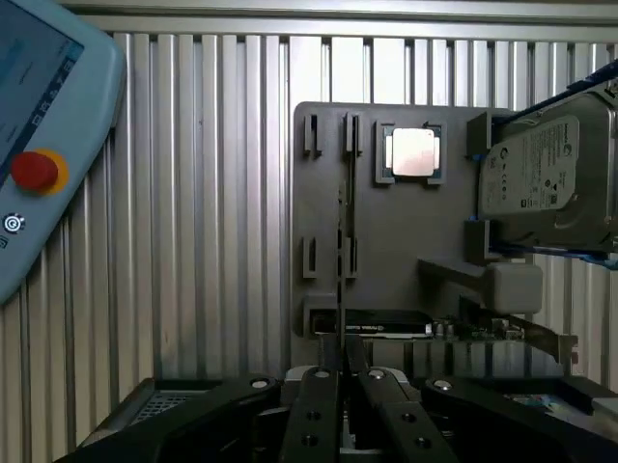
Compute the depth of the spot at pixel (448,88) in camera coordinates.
36.4 cm

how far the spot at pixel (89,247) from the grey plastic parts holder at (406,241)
29.3 cm

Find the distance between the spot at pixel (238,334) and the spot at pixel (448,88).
30.9 cm

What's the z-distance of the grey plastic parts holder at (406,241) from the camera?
35.4 cm

